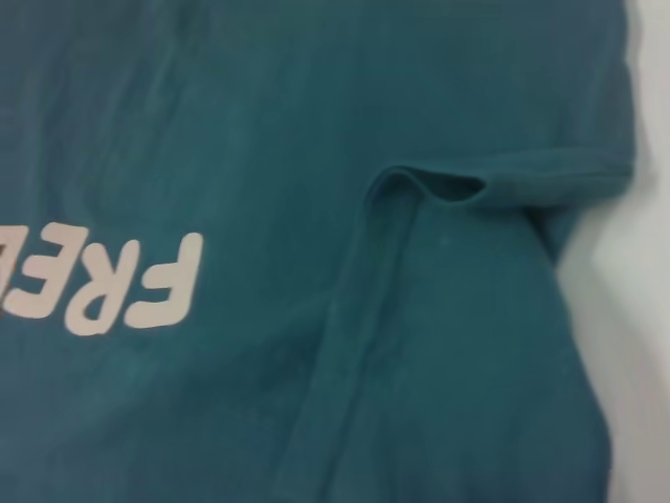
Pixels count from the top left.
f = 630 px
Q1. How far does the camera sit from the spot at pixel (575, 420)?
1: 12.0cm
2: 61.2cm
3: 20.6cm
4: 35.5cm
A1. 3

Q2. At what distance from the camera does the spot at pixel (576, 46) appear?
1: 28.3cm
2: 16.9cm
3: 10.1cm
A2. 1

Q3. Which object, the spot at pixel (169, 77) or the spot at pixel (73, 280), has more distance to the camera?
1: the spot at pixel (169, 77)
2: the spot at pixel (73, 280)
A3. 1

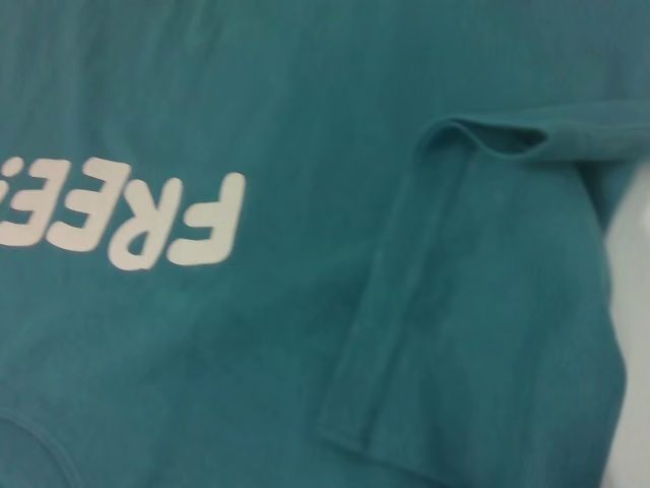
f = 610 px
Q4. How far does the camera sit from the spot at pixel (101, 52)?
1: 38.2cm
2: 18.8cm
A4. 1

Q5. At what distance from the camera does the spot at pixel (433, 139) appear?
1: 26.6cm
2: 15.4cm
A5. 1

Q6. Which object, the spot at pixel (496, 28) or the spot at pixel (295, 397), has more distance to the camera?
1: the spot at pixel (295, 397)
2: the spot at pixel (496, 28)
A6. 2

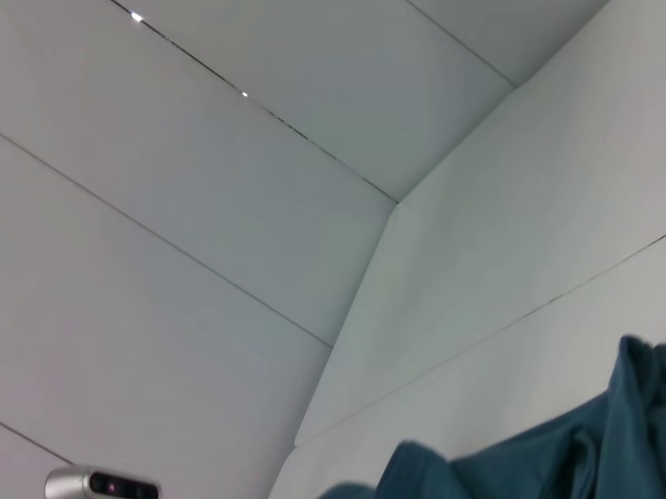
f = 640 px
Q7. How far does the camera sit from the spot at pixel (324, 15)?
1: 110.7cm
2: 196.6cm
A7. 1

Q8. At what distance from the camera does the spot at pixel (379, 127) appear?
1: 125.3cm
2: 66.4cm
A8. 1

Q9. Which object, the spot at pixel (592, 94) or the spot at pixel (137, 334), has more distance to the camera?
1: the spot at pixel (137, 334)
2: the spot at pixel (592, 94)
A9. 1

